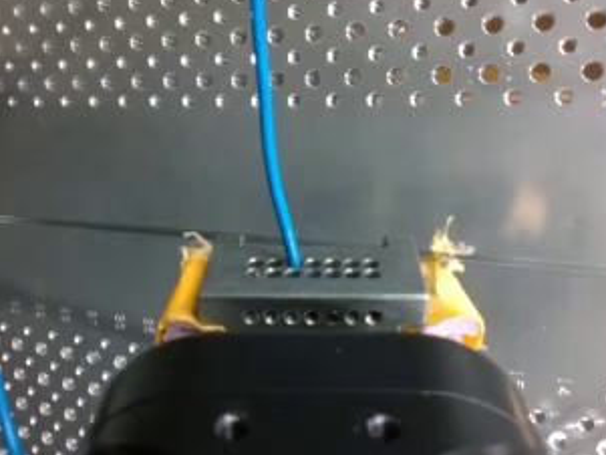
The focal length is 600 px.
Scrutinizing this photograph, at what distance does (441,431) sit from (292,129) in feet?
0.778

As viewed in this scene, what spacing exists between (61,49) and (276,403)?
0.320 meters

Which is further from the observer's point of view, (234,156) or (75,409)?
(75,409)

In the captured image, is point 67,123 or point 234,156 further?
point 67,123

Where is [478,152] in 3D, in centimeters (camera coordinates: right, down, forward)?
(7.7, -3.3, 26.4)

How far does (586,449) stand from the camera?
0.264 m

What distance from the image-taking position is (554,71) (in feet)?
0.814

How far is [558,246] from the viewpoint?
25.7 centimetres

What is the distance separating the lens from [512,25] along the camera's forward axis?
0.826 ft

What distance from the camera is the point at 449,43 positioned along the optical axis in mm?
262

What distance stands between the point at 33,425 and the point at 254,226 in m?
0.213

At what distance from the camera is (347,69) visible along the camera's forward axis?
281 millimetres

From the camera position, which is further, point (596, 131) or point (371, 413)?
point (596, 131)

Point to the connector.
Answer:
(309,270)

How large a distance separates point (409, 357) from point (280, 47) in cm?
23.5

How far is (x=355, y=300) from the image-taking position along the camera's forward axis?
0.109 m

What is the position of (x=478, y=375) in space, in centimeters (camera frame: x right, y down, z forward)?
(2.4, 2.0, 8.1)

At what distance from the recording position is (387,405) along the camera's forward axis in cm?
7.4
